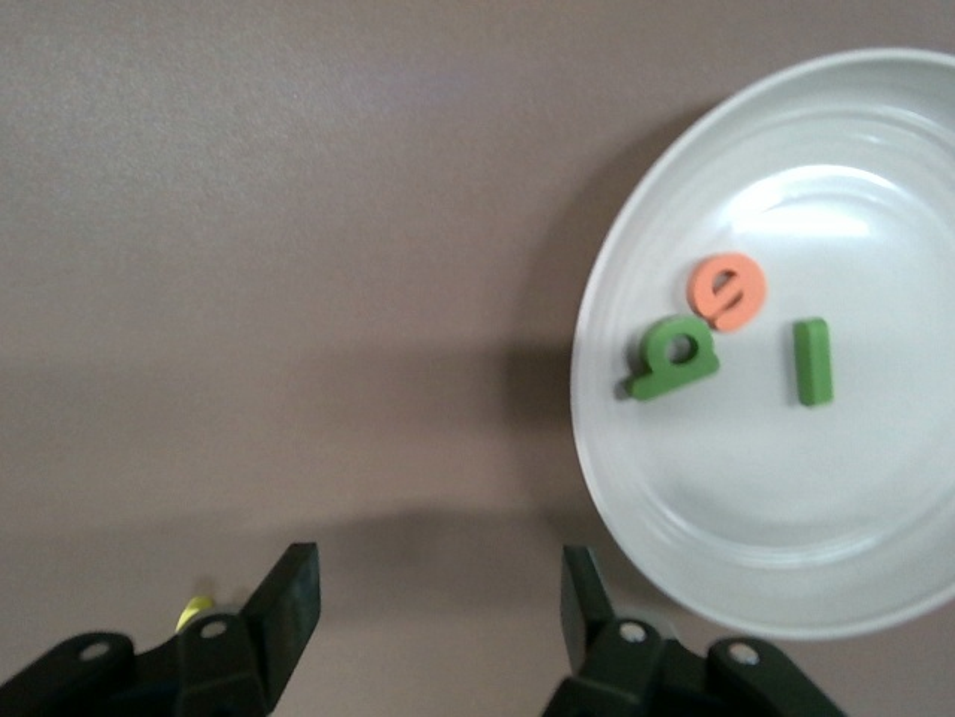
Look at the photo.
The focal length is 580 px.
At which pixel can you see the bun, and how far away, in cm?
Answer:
I can't tell, because I don't see any bun.
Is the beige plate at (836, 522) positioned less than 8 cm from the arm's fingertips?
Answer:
no
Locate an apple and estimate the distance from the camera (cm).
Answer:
The camera can't see the apple from here.
